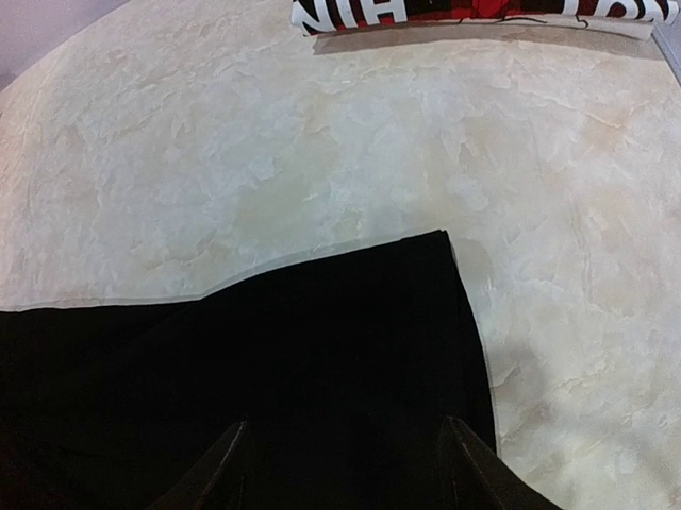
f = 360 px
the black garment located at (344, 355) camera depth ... 187 mm
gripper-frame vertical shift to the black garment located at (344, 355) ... down 40 mm
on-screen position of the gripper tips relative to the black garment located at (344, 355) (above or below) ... below
